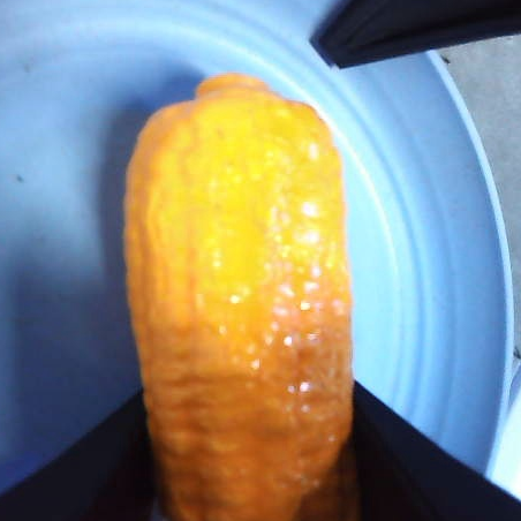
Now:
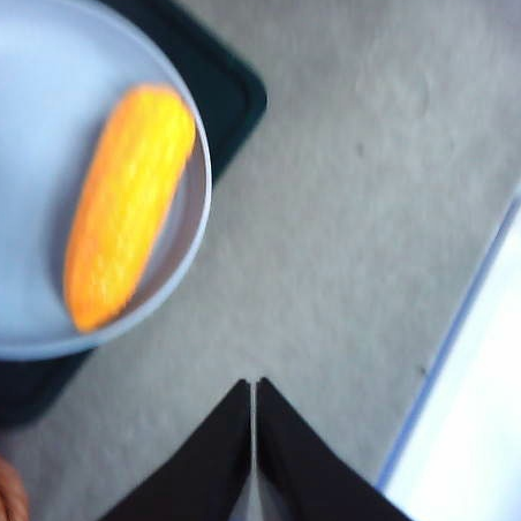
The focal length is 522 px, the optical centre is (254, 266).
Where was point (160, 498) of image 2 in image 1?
on the gripper
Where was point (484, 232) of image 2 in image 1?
out of view
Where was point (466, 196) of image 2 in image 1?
out of view
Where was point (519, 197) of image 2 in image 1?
out of view
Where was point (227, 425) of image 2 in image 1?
on the gripper
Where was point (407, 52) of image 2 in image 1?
out of view
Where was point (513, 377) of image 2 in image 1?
out of view
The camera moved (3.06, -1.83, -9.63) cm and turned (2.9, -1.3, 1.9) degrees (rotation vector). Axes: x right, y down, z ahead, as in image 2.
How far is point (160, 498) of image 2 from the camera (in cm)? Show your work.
Same point in image 1: it moves with the camera, so can't triangulate
Depth by eye ≈ 7.5 cm
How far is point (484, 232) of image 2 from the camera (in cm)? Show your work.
Same point in image 1: out of view, so can't triangulate
Depth by eye ≈ 41.3 cm
